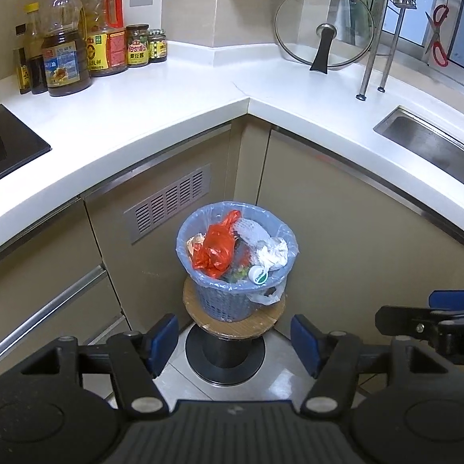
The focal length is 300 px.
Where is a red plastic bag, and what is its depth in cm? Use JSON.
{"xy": [212, 258], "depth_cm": 55.3}
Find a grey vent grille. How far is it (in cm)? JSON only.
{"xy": [163, 204], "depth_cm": 57.6}
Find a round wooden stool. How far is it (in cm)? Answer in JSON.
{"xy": [225, 354], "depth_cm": 93.1}
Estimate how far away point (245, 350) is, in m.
0.966
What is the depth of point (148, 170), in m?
0.490
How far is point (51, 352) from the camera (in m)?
0.079
